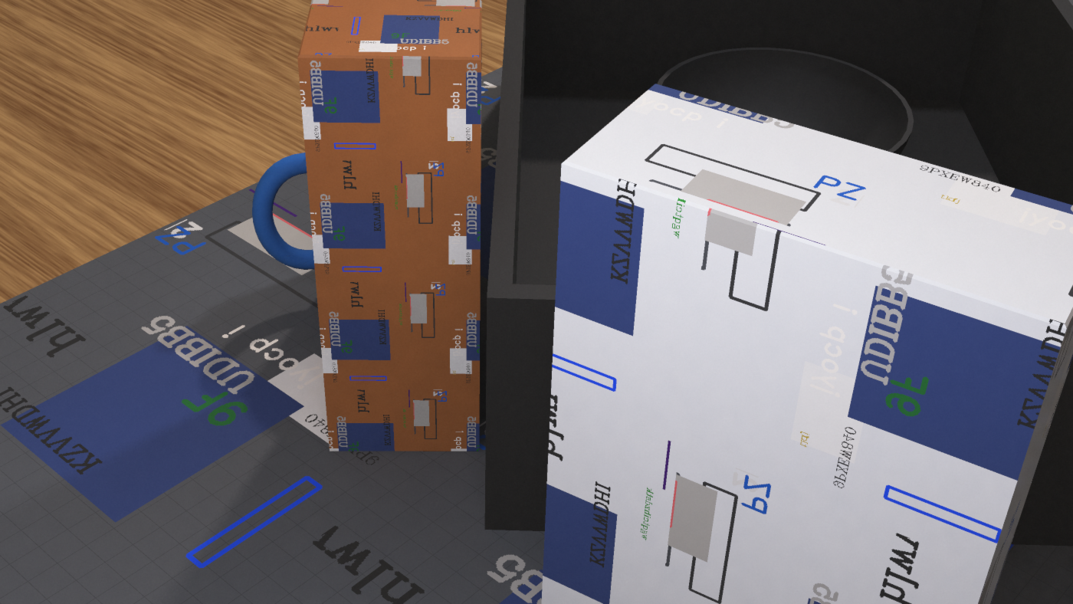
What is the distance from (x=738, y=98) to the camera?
85.1 centimetres

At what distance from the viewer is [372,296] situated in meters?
0.561

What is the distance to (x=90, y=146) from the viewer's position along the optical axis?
202.8 cm

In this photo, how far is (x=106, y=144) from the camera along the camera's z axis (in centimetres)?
203.5

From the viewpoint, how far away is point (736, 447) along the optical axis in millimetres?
417

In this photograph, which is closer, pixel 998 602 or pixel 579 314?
pixel 579 314

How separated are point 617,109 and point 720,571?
0.469 metres

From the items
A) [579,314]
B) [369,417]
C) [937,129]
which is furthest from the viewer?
[937,129]

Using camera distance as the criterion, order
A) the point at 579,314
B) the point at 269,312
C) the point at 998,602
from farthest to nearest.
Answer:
the point at 269,312 > the point at 998,602 > the point at 579,314

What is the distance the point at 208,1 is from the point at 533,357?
6.852 ft

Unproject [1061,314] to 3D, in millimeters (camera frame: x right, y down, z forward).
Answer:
(131, 3, 343)

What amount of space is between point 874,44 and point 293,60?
154.8 cm

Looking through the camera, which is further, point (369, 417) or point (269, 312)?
point (269, 312)

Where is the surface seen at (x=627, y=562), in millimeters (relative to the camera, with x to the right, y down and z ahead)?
(31, 89, 470)

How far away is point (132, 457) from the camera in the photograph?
0.605 meters

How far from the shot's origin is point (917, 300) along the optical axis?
358 millimetres

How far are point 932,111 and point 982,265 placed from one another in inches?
21.61

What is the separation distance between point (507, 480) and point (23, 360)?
0.841 feet

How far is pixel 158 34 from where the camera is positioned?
2.336 m

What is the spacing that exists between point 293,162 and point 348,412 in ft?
0.432

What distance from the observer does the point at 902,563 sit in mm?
406

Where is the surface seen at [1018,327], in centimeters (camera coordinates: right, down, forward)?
(12.1, 0.6, 34.6)

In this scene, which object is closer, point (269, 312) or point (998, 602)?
point (998, 602)
